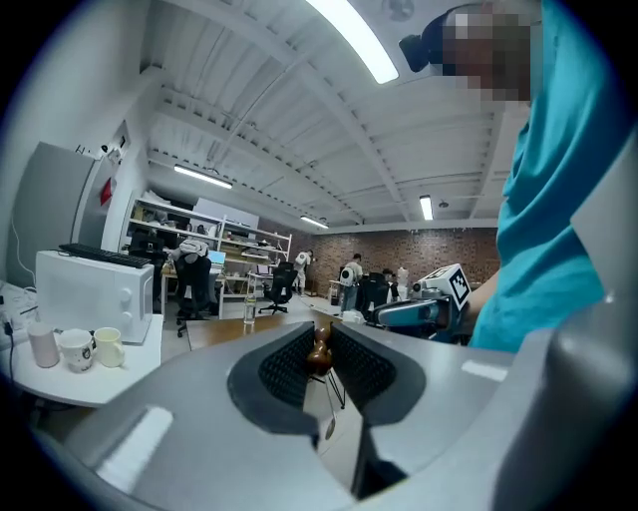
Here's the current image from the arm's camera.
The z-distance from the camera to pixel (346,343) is 0.084 m.
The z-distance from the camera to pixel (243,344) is 0.061 m.
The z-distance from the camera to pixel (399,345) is 0.062 m.
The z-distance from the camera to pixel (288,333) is 0.077 m.
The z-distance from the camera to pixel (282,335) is 0.074 m.
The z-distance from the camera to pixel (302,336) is 0.083 m.
